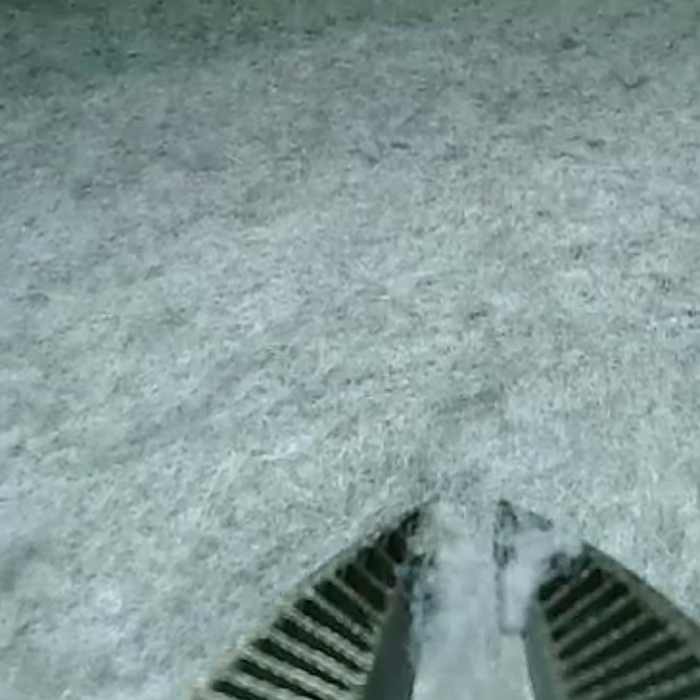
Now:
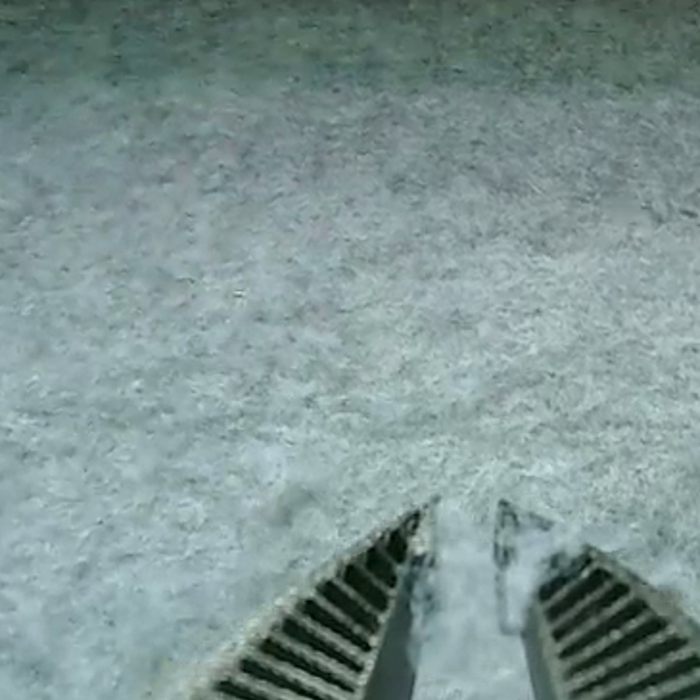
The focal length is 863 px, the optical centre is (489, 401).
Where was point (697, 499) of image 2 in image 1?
[451, 433]
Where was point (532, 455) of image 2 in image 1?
[271, 438]
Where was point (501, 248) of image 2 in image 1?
[208, 230]
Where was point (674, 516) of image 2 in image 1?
[431, 458]
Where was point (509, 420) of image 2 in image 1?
[242, 409]
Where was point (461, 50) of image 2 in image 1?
[133, 33]
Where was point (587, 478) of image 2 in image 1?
[335, 444]
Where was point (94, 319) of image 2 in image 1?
out of view
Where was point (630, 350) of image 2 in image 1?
[361, 300]
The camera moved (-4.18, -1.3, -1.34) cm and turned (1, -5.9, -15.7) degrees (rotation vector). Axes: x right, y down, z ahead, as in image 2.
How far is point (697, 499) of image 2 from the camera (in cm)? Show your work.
In image 1: (451, 433)
Lens distortion: small
Corrected for the turn = (451, 433) rotated by (-1, 5.9, 15.7) degrees = (530, 449)
Parallax in x = 530 − 697 = -167 px
Pixels from centre = 530 − 489 = 41 px
Depth = (focal length × move right − pixels from centre × move ahead) / parallax = (863 × (-4.18) − 41 × (-1.34)) / (-167) = (-3607.34 − (-54.94)) / (-167) = -3552.4 / (-167) = 21.3 cm
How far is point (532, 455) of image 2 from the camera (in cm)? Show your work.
In image 1: (271, 438)
Lens distortion: small
Corrected for the turn = (271, 438) rotated by (-1, 5.9, 15.7) degrees = (358, 405)
Parallax in x = 358 − 532 = -174 px
Pixels from centre = 358 − 489 = -131 px
Depth = (focal length × move right − pixels from centre × move ahead) / parallax = (863 × (-4.18) − (-131) × (-1.34)) / (-174) = (-3607.34 − 175.54) / (-174) = -3782.88 / (-174) = 21.7 cm
